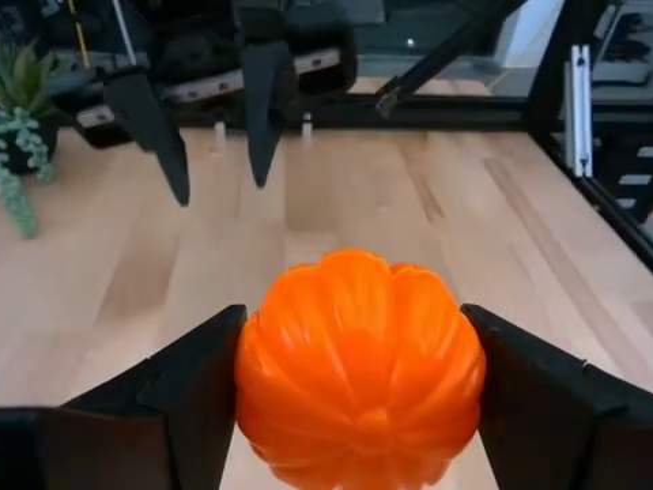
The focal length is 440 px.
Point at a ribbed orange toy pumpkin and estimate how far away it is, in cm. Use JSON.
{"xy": [359, 369], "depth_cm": 7.4}
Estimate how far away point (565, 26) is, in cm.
49.3
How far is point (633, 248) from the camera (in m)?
0.42
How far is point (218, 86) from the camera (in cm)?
27.5
